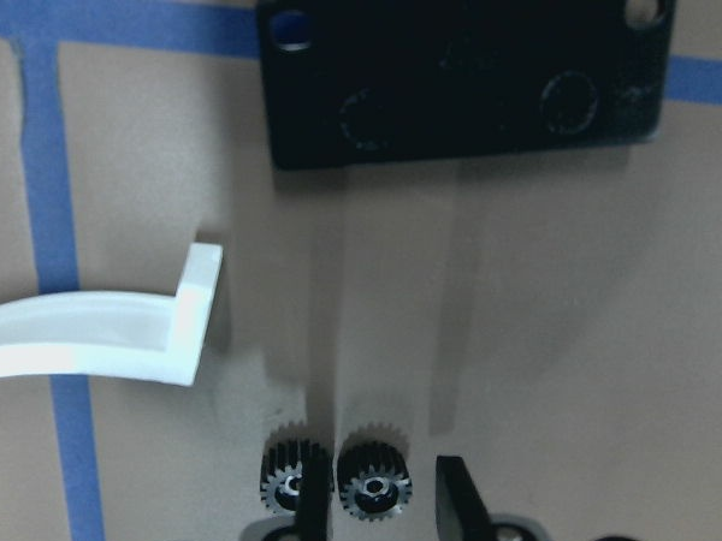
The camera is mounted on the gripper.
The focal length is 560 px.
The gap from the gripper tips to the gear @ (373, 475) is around 0.2 in.
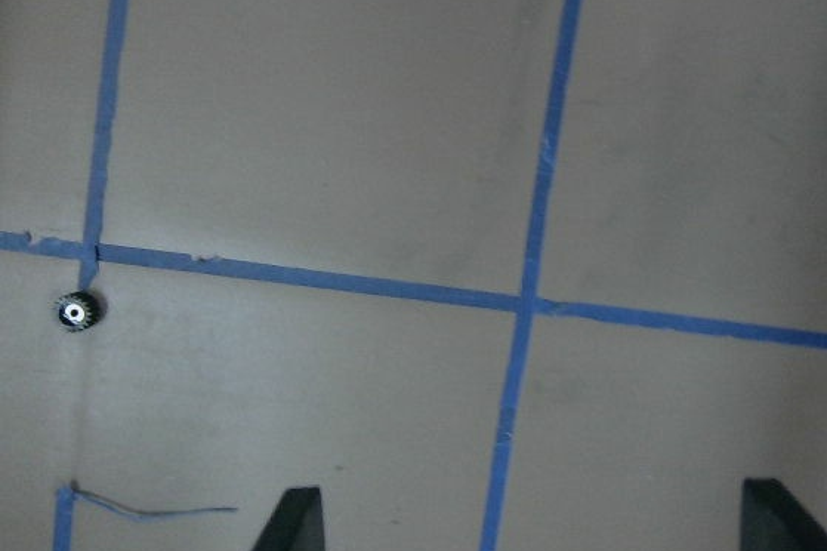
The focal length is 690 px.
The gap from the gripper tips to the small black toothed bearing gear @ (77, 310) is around 12.7 in.
